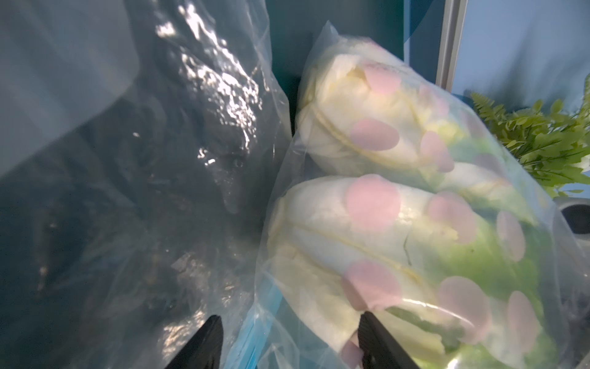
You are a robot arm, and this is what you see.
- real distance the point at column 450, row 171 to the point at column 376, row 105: 5 cm.
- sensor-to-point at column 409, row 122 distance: 11 cm.
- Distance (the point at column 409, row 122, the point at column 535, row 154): 47 cm.
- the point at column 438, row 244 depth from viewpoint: 9 cm.
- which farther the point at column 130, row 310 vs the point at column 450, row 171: The point at column 450, row 171.
